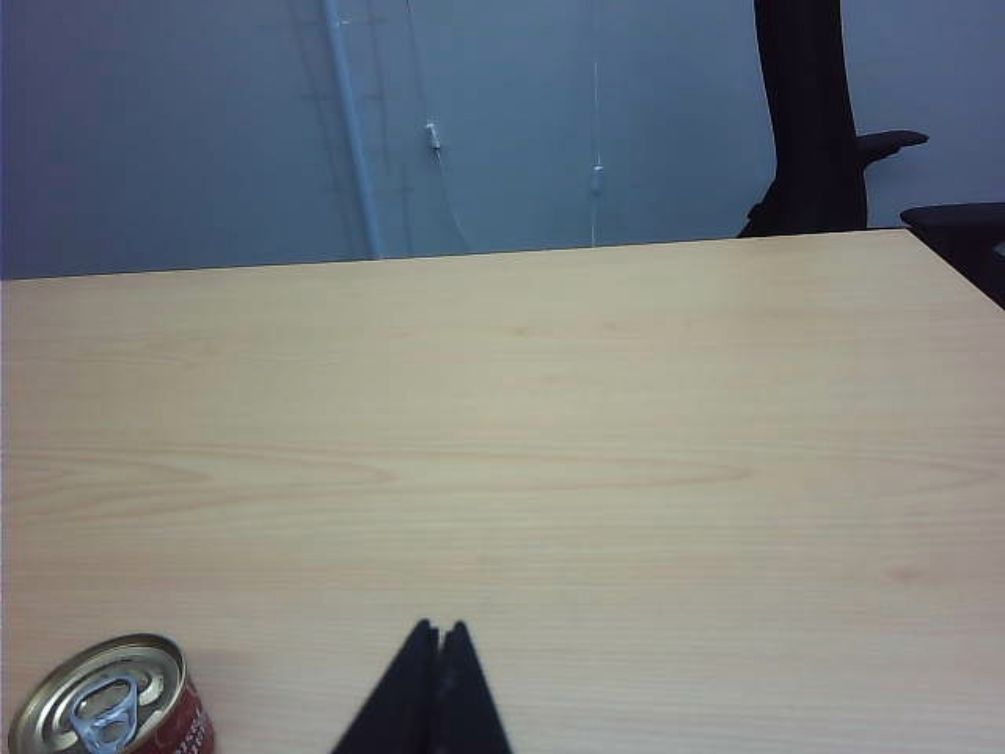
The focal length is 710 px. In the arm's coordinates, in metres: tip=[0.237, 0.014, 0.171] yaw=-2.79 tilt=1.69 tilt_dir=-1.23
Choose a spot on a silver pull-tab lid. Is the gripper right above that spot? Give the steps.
Silver pull-tab lid: pixel (99, 712)
Going straight down, the gripper lands: below the image
Offset right in the image ≈ -0.140 m
Offset up in the image ≈ 0.095 m
Image right, in the arm's axes = (cos(yaw), sin(yaw)) = (cos(-2.79), sin(-2.79)) = (-0.939, -0.344)
Image up, in the arm's axes = (-sin(yaw), cos(yaw)) = (0.344, -0.939)
Move = offset right × image right + offset up × image up = -0.140 × (-0.939, -0.344) + 0.095 × (0.344, -0.939) = (0.164, -0.041) m
Goal = tip + move = (0.237, 0.014) + (0.164, -0.041) = (0.401, -0.027) m
Length of the move = √(0.164² + (-0.041)²) = 0.169 m
Lined up (within 0.02 m)? 0.169 ≥ 0.02, so no
